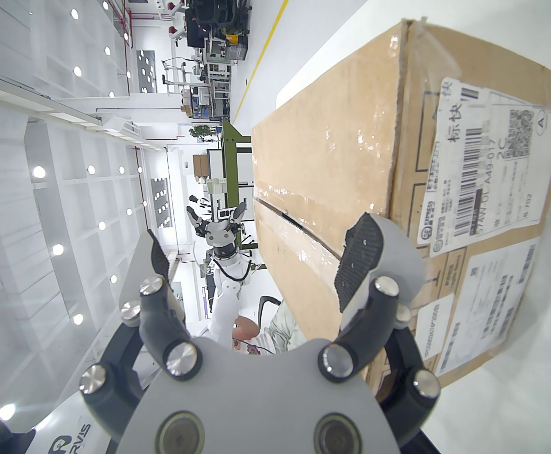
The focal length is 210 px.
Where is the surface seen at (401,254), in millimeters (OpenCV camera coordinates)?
(51, 14, 76)

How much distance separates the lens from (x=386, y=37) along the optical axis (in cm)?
7.6

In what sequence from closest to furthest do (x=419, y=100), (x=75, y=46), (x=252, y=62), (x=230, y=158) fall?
(x=419, y=100)
(x=230, y=158)
(x=252, y=62)
(x=75, y=46)

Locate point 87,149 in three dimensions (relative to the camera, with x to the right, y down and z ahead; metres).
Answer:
(-4.243, -1.601, 4.545)

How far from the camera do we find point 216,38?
9.665ft

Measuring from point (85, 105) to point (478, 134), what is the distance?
21.110 ft

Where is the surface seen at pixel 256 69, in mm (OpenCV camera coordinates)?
(-179, -1995, 2677)

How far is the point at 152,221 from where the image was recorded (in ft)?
20.81

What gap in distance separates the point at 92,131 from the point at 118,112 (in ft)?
2.56

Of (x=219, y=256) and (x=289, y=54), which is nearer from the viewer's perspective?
(x=219, y=256)

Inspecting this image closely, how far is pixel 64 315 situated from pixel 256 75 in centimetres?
559.9

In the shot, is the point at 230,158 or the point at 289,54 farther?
the point at 289,54

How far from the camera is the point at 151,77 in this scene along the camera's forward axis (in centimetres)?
539.1

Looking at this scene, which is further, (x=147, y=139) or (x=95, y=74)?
(x=147, y=139)

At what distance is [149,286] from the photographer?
0.251 ft

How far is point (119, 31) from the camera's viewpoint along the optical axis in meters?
5.00

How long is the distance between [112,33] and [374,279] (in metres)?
7.87

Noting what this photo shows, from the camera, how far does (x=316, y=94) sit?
134mm

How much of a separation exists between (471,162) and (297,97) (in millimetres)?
122

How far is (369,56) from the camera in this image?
3.36 inches

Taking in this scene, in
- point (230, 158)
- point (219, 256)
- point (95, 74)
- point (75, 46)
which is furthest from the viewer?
point (95, 74)

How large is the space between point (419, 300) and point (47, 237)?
562.5cm

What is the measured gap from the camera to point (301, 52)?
153.0 cm
